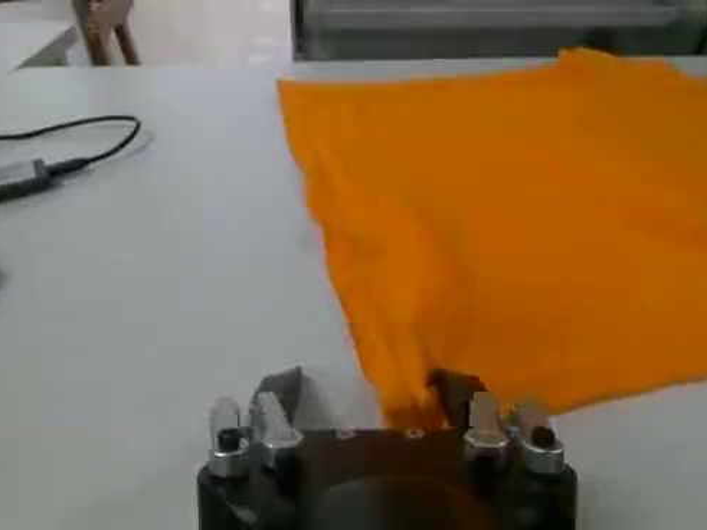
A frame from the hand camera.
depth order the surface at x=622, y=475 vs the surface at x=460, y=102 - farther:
The surface at x=460, y=102.
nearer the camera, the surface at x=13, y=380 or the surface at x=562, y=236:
The surface at x=13, y=380.
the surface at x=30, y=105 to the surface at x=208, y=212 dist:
301 millimetres.
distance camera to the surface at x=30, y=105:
487 millimetres.
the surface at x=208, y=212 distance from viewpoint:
344 millimetres.
